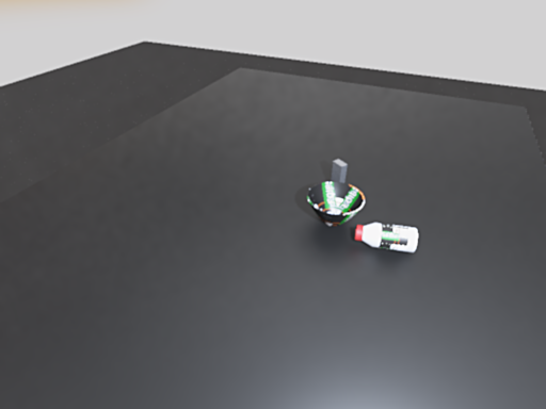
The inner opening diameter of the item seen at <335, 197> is 115 mm.
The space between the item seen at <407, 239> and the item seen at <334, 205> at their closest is 20 mm.
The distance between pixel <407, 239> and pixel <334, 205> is 183 mm.
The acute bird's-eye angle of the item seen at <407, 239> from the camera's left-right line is 12°.
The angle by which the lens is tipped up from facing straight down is 53°.
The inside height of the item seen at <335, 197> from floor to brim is 57 mm.
